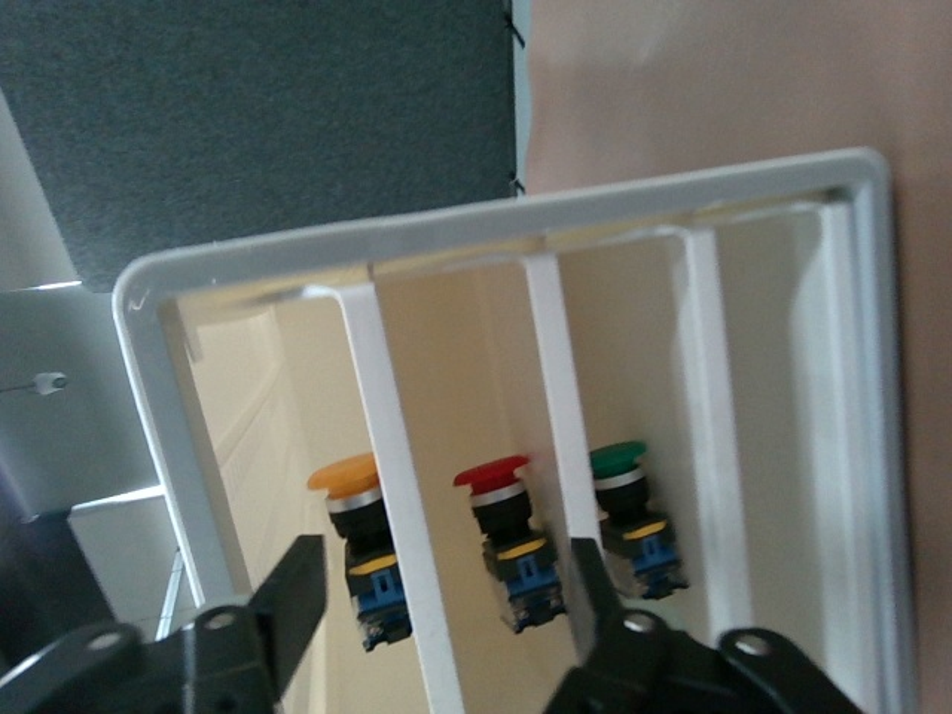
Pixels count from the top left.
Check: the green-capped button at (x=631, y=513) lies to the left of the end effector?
No.
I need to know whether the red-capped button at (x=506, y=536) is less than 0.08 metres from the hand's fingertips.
No.
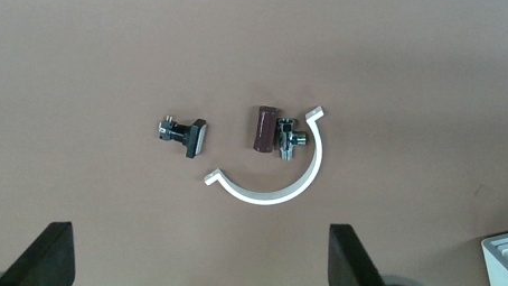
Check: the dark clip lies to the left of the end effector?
Yes.
